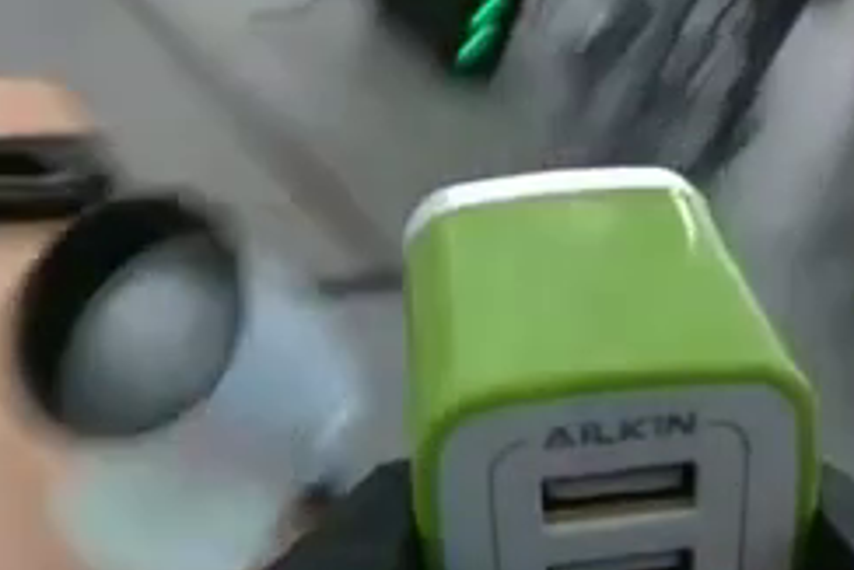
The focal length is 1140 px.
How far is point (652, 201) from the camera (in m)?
0.110
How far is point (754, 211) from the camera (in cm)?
381.8
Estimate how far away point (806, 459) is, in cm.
9.0
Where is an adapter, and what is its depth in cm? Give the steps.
Location: (610, 410)
Edges: (410, 430), (812, 410)
Apparent span = √((812 − 410)² + (430 − 410)²) = 402 px
Physical span ≈ 3.1 cm
Distance from the camera = focal length × physical span / apparent span = 1140 × 3.1 / 402 = 8.8 cm
